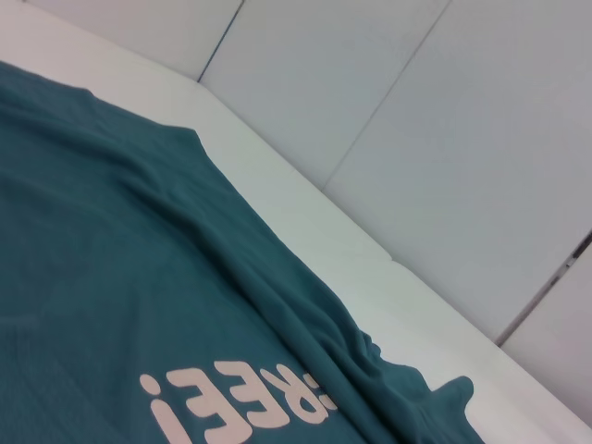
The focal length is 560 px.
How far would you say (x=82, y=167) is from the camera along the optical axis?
0.472 m

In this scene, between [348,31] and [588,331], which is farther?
[348,31]

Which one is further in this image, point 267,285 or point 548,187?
point 548,187

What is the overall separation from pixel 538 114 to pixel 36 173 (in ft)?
2.125

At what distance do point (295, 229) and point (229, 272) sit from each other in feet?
0.814

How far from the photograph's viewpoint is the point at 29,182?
15.63 inches

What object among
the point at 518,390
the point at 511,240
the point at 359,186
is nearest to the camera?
the point at 518,390

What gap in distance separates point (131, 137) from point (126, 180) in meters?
0.138

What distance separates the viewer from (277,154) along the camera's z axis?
102.1 cm

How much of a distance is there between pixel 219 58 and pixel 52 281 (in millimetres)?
889

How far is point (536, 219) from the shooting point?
76.9cm

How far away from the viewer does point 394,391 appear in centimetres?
40.6

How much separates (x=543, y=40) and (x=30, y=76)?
65.3 cm

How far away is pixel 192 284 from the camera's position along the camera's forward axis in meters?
0.413

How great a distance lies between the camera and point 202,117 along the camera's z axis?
911 millimetres

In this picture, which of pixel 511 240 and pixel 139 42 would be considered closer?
pixel 511 240

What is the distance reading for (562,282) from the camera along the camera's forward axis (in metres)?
0.744

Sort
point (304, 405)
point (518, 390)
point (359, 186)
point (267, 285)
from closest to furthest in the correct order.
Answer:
point (304, 405), point (267, 285), point (518, 390), point (359, 186)

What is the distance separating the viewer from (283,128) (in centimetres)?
103.6

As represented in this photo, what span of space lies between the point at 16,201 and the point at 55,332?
0.125m

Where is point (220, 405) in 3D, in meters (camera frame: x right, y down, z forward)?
(-0.039, 0.100, 0.315)

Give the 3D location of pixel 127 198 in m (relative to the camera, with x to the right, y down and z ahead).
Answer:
(-0.136, -0.024, 0.473)

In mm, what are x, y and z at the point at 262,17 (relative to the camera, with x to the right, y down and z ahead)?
(-53, -398, 1076)
